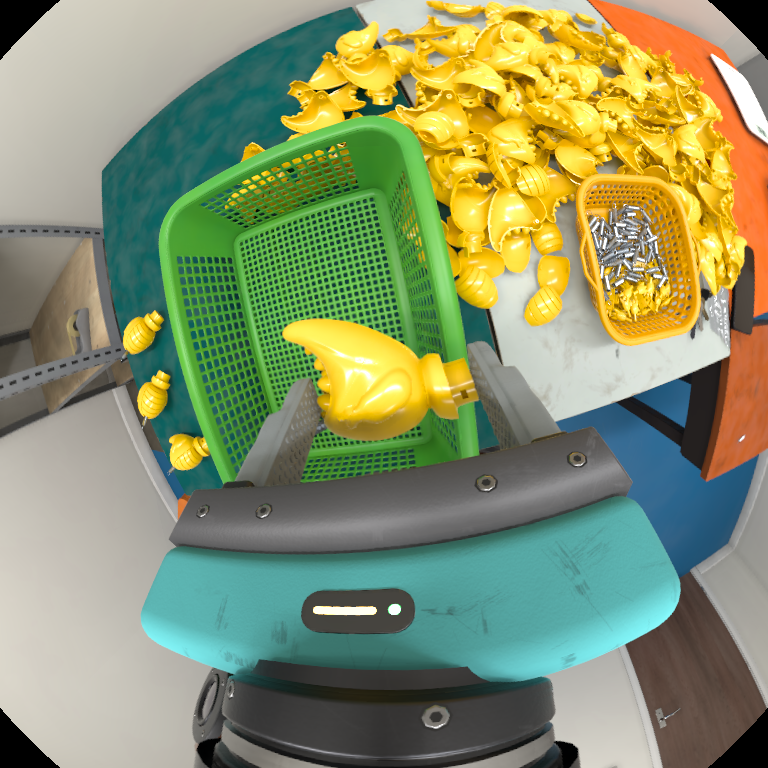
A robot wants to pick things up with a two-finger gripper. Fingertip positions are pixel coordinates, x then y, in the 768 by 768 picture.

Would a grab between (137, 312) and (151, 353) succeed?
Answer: Yes

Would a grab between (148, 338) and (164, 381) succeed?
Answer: No

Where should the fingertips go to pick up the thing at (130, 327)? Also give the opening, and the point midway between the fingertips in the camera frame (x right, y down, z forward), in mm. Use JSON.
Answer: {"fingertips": [[136, 355], [151, 310]], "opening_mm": 90, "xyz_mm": [-383, -79, 370]}

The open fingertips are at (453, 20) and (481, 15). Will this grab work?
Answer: Yes

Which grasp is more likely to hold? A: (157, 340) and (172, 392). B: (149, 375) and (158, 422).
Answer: B

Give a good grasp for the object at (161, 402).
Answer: [[143, 373], [169, 417]]

